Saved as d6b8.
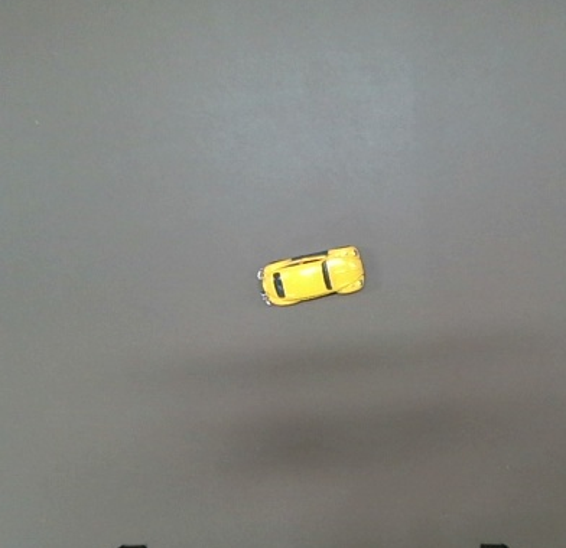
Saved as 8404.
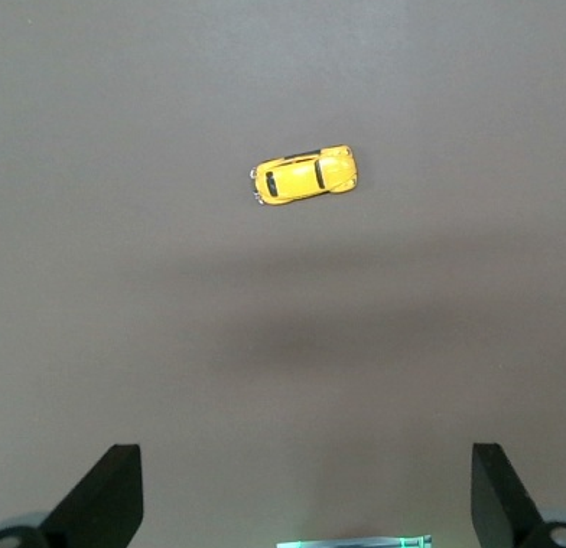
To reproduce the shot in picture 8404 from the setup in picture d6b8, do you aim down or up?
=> down
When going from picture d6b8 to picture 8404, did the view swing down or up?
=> down
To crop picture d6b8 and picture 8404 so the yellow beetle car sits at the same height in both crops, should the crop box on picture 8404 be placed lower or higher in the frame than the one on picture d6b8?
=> higher
